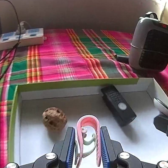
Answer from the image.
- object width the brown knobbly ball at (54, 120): 1.3 in.
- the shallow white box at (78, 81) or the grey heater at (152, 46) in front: The shallow white box.
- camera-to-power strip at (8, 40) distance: 11.3 in.
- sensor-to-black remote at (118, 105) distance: 7.3 in.
